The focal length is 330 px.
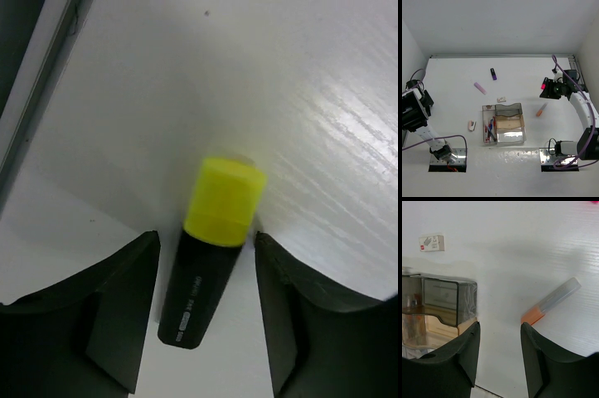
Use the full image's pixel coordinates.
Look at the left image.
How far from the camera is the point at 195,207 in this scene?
0.444 feet

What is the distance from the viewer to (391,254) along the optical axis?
0.475ft

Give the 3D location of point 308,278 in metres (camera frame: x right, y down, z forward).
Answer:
(0.030, 0.022, 0.088)

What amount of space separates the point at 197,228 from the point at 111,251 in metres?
0.052

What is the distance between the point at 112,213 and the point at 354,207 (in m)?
0.108

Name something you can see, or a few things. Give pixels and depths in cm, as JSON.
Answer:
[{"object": "yellow highlighter", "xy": [207, 257], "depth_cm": 13.8}, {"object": "table", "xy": [348, 124], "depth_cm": 12.2}]

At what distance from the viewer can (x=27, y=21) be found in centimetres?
12.5

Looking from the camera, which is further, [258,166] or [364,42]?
[258,166]

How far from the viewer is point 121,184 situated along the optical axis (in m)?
0.145

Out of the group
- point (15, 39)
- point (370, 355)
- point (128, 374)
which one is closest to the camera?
point (370, 355)

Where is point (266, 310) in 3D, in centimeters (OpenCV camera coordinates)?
(2.3, 3.8, 10.9)

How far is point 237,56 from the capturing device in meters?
0.117

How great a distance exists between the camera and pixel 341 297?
7.1 cm

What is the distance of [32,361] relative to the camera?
2.25 inches

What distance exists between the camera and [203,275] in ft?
0.467

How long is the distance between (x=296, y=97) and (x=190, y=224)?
66mm

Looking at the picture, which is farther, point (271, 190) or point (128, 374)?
point (271, 190)

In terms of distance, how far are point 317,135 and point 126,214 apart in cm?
9.0
